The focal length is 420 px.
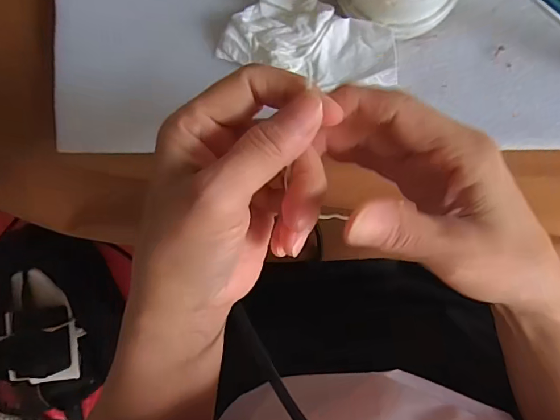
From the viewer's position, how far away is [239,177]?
0.152 m

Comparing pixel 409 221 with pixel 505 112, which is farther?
pixel 505 112

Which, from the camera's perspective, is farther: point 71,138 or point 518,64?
point 71,138

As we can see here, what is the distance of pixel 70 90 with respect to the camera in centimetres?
29.9

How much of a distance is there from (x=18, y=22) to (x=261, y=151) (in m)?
0.333

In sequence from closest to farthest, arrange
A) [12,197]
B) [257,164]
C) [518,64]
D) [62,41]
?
[257,164]
[518,64]
[62,41]
[12,197]

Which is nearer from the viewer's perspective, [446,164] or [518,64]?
[446,164]

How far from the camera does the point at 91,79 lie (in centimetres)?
30.6

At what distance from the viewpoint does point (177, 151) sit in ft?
0.537

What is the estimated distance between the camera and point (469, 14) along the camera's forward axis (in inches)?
10.21

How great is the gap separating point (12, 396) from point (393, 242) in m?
0.549

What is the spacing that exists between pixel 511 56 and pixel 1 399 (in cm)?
61.5

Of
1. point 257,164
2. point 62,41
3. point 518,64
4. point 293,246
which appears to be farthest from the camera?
point 62,41

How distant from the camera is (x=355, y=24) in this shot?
0.259 m

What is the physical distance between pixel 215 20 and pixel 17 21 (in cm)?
20.4

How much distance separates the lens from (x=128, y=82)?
316 mm

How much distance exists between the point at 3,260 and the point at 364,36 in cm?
49.7

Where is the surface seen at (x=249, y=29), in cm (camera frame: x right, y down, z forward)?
(-1.9, -11.3, 26.6)

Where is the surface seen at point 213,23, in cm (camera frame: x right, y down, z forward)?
(-4.3, -12.2, 27.8)

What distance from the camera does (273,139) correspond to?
6.05 inches

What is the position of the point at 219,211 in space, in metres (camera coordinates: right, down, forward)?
(-0.022, 0.001, 0.151)

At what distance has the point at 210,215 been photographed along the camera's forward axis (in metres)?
0.150

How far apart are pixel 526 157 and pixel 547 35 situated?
0.246ft
